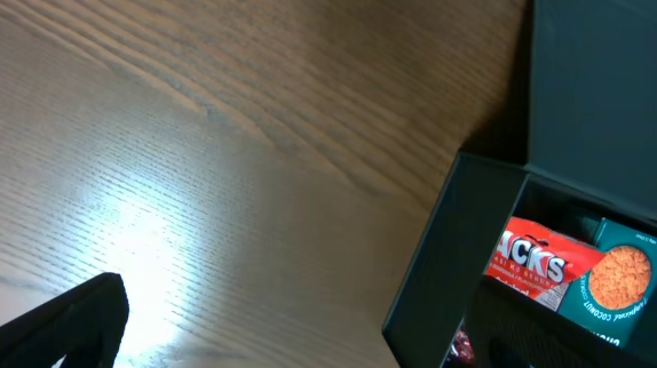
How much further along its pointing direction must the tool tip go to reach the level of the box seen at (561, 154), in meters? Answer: 0.158m.
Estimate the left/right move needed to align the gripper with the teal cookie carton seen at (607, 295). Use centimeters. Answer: 26.0cm to the right.
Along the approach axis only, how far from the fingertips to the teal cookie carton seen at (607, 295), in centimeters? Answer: 15.5cm.
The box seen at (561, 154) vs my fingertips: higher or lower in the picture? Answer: Higher.
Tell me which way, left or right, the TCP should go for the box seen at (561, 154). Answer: Right.
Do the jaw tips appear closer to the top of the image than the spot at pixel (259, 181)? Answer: No.
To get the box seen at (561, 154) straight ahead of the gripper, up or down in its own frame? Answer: Down.
